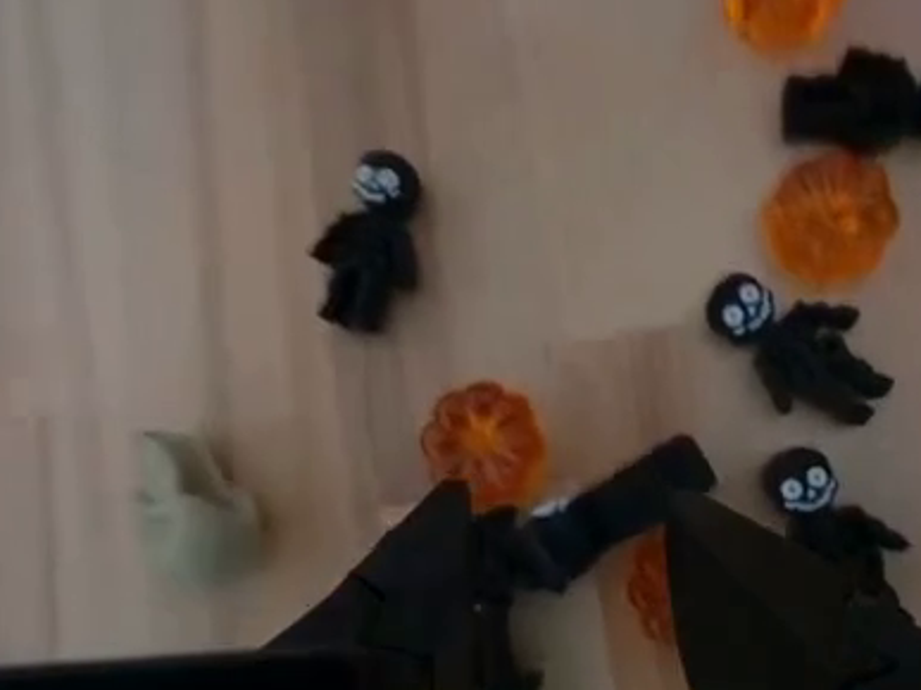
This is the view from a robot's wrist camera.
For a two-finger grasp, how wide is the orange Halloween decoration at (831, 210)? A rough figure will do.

Approximately 1 inch

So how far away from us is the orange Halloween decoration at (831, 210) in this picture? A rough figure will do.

Approximately 6 inches

